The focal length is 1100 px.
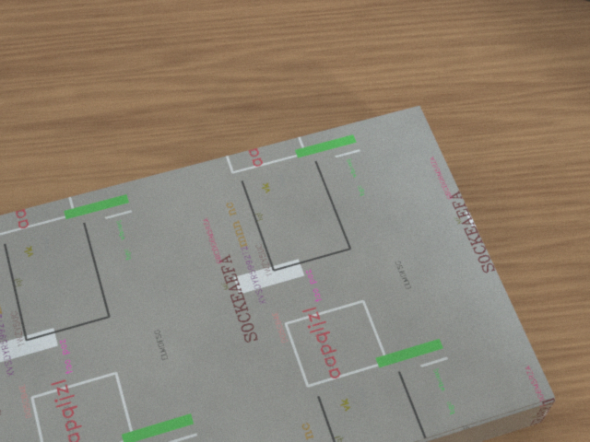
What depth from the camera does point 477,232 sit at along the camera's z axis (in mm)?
417

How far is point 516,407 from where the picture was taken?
383mm

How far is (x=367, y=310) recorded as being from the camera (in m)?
0.400

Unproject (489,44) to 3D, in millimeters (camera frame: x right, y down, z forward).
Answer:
(87, -79, 492)

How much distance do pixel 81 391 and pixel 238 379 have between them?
55 mm

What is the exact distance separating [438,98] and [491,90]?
0.024 m

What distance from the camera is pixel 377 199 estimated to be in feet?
1.390

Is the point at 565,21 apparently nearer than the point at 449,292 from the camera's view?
No

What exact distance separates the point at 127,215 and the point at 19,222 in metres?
0.041

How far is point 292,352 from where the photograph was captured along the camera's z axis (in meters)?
0.392

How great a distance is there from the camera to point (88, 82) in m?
0.478

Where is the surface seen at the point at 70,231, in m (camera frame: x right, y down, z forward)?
(-0.084, 0.004, 0.414)

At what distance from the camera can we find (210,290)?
0.403m

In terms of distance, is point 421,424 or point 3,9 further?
point 3,9

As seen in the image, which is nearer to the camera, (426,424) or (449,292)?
(426,424)

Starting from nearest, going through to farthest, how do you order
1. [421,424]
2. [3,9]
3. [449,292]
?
[421,424], [449,292], [3,9]

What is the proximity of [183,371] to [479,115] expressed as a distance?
0.176 meters

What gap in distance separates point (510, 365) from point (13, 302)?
0.180m

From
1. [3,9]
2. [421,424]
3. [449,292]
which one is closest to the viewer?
[421,424]

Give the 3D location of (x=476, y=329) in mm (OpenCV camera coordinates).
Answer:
(65, 39, 398)

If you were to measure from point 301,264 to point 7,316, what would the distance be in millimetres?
108

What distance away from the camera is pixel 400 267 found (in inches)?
16.11

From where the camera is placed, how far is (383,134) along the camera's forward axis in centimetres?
43.8
